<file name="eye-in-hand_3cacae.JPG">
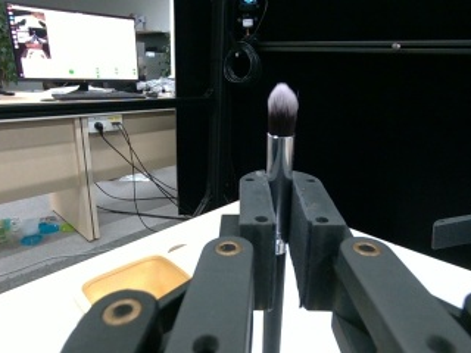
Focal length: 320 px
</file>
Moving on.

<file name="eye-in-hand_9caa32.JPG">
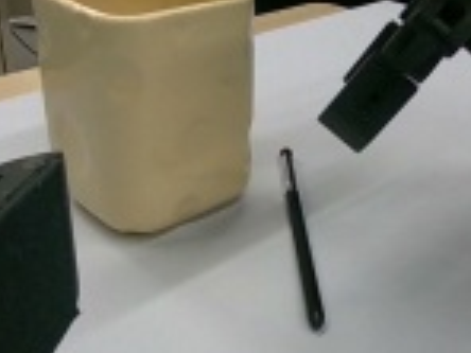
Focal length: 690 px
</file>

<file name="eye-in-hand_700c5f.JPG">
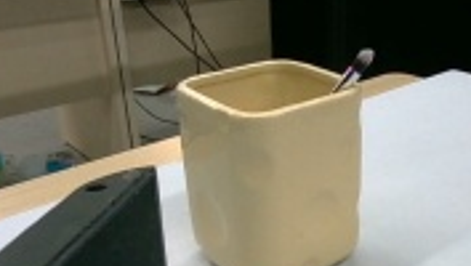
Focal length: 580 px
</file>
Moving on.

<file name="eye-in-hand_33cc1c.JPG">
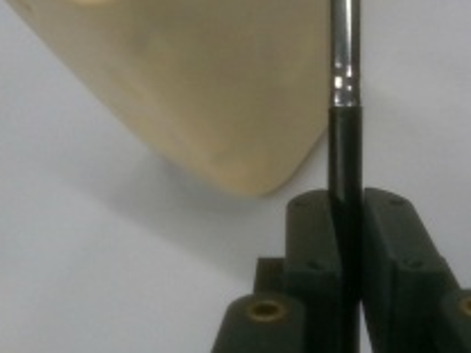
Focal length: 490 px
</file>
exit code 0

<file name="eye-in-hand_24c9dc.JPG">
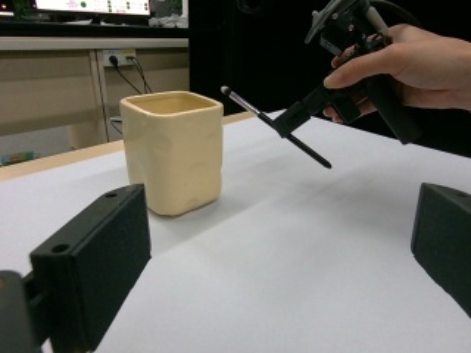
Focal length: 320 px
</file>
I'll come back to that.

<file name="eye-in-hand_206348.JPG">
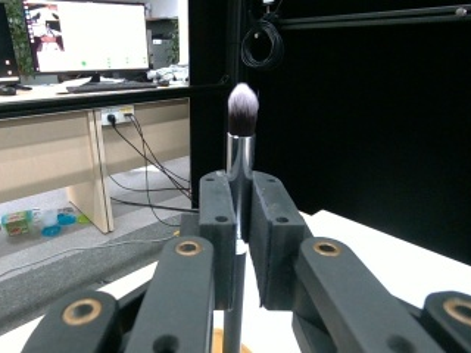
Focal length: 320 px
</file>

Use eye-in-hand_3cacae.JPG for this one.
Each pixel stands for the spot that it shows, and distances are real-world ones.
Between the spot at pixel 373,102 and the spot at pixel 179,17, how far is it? 0.83 m
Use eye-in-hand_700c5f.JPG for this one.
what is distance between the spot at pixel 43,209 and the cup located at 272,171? 0.23 m
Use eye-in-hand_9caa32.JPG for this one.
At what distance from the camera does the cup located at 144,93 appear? 0.30 m
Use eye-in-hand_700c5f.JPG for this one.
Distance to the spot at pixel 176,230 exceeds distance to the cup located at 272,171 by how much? 0.11 m
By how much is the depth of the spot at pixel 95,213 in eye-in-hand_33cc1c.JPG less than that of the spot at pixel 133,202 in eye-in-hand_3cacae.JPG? 1.98 m
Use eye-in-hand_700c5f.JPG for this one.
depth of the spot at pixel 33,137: 2.36 m
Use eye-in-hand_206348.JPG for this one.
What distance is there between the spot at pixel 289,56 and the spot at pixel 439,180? 0.65 m
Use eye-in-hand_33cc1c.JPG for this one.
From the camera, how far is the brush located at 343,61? 0.09 m
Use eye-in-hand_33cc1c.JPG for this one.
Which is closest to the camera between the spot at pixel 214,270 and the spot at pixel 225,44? The spot at pixel 225,44
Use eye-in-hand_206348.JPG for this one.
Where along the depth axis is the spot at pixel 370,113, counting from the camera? 1.08 m
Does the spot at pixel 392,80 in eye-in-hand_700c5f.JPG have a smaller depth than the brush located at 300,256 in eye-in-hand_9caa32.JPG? No
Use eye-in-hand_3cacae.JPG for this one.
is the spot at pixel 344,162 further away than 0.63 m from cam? Yes
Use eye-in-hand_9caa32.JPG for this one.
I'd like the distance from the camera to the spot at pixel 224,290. 0.31 m
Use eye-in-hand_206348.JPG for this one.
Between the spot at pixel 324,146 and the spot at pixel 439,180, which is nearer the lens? The spot at pixel 439,180
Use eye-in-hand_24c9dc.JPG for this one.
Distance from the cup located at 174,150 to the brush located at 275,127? 0.12 m
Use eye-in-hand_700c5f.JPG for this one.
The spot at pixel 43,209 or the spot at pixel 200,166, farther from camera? The spot at pixel 43,209
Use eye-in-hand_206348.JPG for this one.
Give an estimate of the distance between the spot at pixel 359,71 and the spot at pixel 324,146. 0.28 m
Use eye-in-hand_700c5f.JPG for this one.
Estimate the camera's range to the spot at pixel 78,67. 1.74 m
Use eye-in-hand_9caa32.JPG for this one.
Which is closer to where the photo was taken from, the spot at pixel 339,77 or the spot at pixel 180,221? The spot at pixel 180,221
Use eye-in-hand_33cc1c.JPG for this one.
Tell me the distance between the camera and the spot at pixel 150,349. 0.20 m
